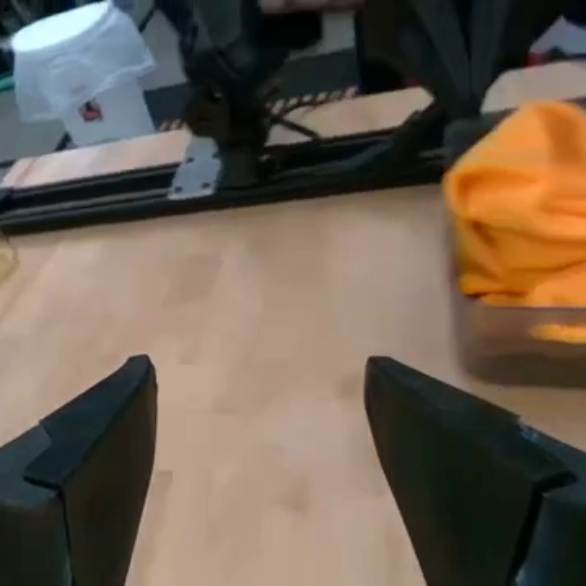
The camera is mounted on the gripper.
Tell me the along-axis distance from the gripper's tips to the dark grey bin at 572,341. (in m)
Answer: 0.152 metres
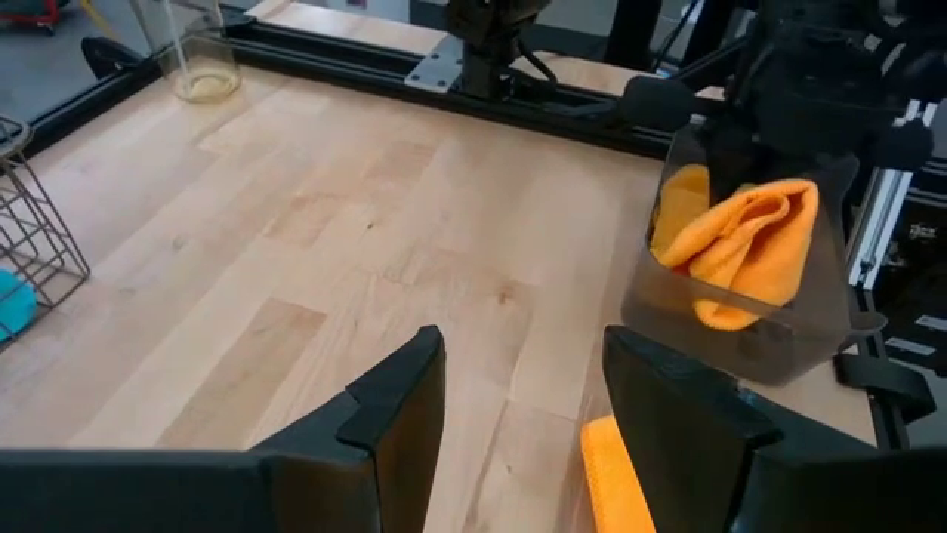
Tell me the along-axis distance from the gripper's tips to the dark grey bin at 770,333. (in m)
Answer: 0.161 metres
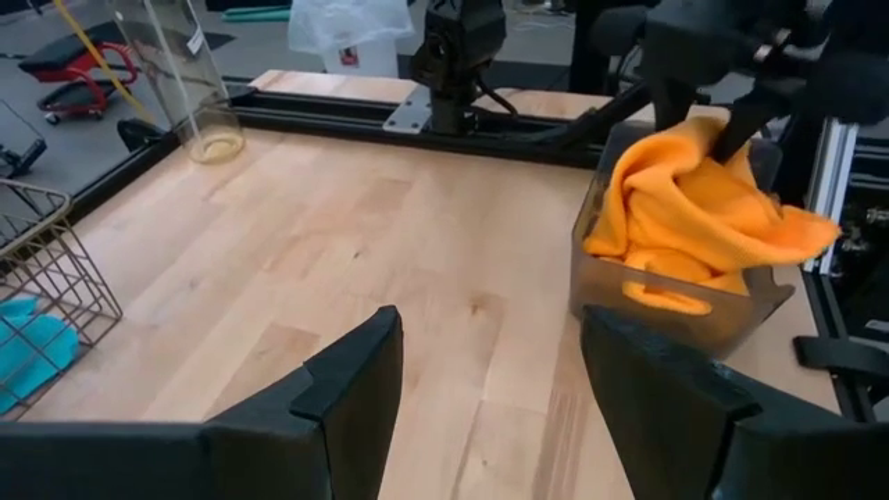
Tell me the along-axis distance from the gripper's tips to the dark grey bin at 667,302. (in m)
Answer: 0.170 metres
